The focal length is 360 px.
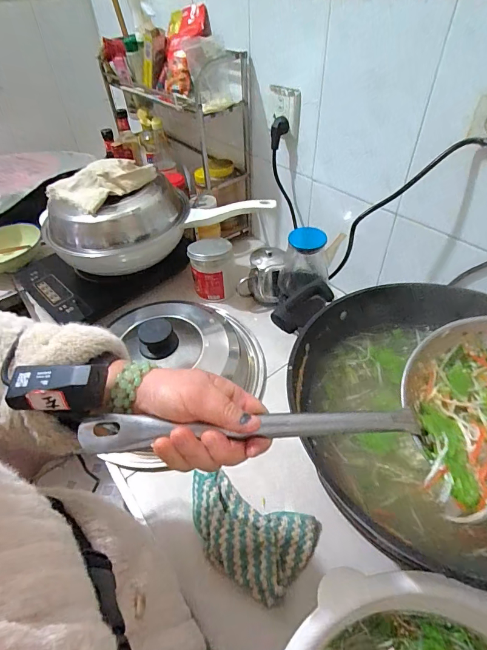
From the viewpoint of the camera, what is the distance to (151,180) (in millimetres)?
794

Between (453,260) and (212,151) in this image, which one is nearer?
(453,260)

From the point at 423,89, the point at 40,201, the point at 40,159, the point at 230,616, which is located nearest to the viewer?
the point at 230,616

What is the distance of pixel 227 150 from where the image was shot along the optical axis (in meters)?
0.966

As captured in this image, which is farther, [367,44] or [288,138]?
[288,138]

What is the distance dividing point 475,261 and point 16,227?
1.109 metres

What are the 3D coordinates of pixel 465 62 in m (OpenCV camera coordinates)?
(0.283, -0.337, 0.459)

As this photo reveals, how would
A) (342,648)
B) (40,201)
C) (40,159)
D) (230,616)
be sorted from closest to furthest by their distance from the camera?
(342,648)
(230,616)
(40,201)
(40,159)

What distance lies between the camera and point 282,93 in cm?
69.0

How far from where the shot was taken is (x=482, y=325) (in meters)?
0.373

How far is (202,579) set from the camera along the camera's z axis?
0.485 m

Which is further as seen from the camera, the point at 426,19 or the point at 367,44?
the point at 367,44

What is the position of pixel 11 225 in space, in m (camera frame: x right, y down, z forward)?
(-0.663, -0.285, 0.995)

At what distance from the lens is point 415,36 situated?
0.489 metres

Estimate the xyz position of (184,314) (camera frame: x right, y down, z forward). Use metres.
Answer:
(-0.125, -0.022, 0.744)

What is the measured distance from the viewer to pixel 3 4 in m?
0.963

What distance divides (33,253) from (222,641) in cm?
94.0

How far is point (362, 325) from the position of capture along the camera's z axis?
569mm

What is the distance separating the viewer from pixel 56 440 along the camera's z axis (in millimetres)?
295

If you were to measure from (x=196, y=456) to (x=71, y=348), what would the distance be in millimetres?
136

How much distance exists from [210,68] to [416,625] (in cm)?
92.1

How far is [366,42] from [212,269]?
1.544 feet

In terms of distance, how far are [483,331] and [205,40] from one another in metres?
0.696
